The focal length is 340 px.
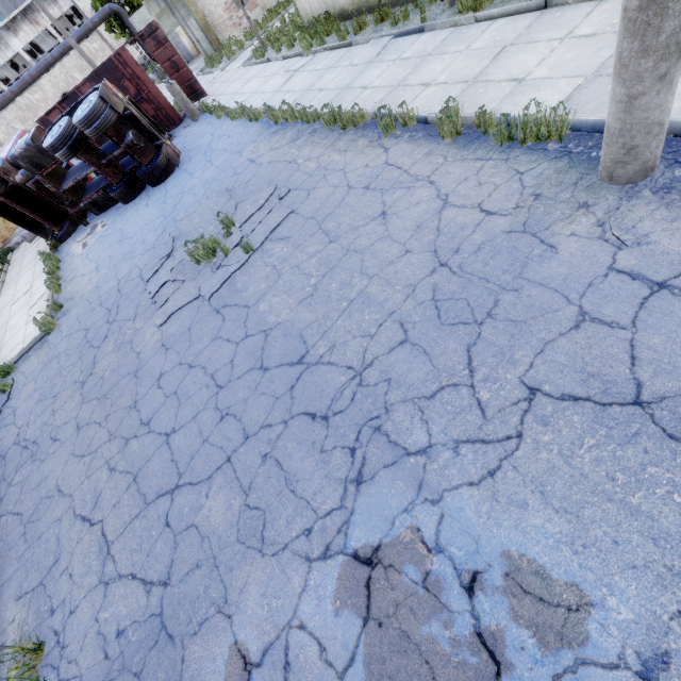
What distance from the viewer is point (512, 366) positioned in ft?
10.2

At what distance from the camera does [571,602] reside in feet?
7.10

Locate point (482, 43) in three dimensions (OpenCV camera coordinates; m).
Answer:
(2.75, -5.77, 6.60)

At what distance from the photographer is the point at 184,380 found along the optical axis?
5.30 meters

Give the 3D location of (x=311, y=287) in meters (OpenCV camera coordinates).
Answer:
(-0.44, -0.78, 5.06)

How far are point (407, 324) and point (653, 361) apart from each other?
212 cm

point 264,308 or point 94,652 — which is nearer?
point 94,652

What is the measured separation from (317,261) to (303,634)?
4448mm

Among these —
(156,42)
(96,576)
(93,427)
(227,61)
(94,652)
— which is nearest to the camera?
(94,652)

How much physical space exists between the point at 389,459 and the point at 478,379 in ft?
3.66

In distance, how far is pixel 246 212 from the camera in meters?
7.42

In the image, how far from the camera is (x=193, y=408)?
4.86 m

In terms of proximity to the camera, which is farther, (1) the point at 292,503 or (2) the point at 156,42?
(2) the point at 156,42

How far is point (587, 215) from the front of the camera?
3566mm

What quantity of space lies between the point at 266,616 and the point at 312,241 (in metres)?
4.91

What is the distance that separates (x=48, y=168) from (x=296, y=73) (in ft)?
30.6

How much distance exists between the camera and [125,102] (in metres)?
10.3

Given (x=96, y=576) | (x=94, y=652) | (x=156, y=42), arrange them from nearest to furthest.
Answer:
(x=94, y=652) → (x=96, y=576) → (x=156, y=42)

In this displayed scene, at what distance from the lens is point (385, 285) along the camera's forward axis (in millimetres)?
4379

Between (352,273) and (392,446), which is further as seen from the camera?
(352,273)

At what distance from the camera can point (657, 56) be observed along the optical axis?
8.76 feet

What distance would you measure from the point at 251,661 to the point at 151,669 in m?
1.15

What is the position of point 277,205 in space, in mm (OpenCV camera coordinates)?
(-1283, -2729, 6902)
